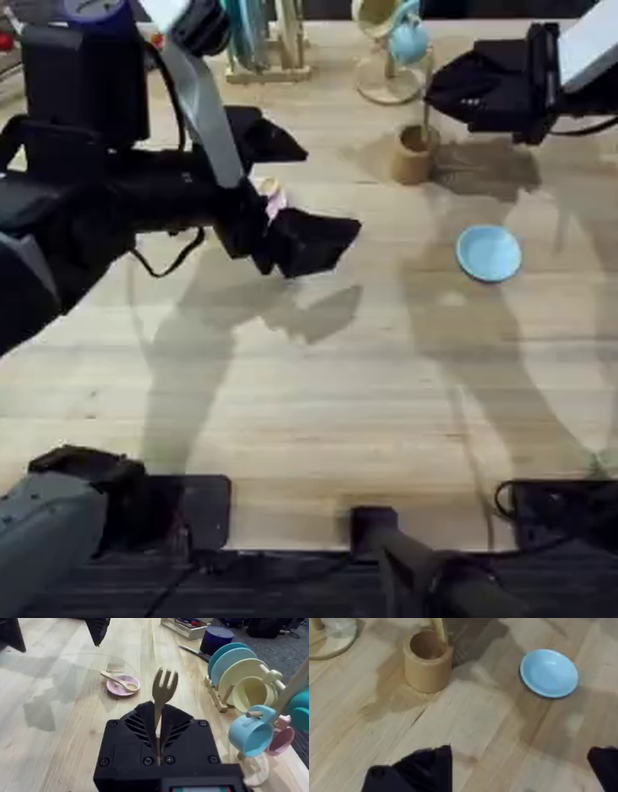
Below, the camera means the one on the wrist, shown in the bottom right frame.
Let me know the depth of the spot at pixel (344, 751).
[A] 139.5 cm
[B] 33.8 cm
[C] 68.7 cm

B

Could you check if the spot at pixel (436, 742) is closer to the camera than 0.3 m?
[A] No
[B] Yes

A

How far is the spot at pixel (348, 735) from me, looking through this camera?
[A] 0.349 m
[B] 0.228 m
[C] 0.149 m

A

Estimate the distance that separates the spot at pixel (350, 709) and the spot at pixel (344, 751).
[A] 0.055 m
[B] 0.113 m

A

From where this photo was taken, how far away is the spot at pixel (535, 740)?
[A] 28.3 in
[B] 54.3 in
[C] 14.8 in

C

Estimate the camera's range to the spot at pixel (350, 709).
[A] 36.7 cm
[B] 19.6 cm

A

